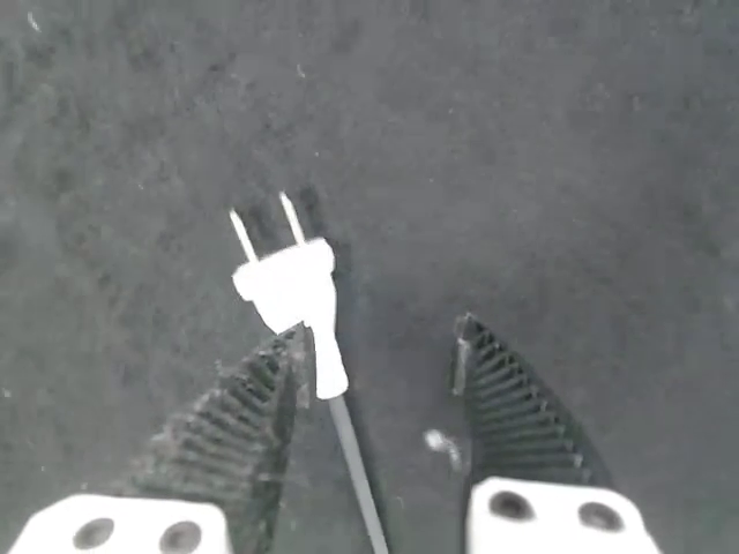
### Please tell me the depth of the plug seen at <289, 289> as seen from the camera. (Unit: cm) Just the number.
13.5

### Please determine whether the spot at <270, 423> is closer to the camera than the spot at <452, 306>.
Yes.

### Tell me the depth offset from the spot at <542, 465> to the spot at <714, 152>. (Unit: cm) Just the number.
5.4

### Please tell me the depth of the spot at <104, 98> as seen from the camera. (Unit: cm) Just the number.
12.3

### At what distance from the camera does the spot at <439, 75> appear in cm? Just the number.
12.8

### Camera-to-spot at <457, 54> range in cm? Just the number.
12.7

